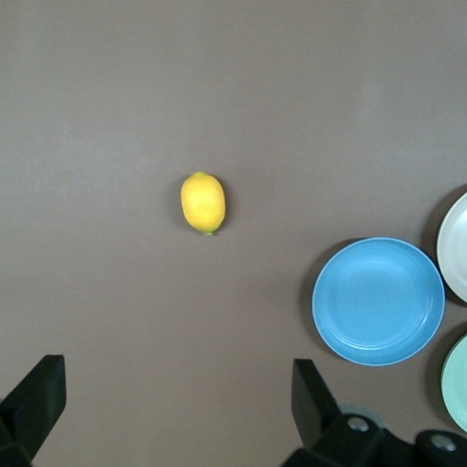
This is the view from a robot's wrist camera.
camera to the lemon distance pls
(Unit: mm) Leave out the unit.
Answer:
546
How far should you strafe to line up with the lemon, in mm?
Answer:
7 right
